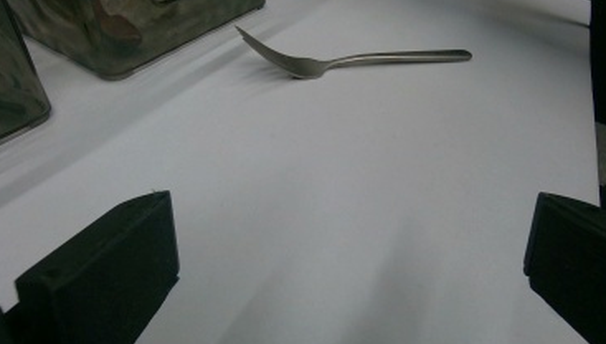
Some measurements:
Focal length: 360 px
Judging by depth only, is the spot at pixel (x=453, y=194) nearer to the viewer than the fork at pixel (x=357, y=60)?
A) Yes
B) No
A
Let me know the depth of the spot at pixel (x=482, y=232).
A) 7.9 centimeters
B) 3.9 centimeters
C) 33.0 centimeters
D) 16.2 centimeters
D
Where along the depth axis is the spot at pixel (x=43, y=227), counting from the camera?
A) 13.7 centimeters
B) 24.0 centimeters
A
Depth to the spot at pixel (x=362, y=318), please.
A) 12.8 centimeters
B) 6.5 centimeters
A
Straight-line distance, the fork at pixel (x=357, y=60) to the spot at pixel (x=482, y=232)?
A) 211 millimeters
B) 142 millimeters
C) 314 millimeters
B
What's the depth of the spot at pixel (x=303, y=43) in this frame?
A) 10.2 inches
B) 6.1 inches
A
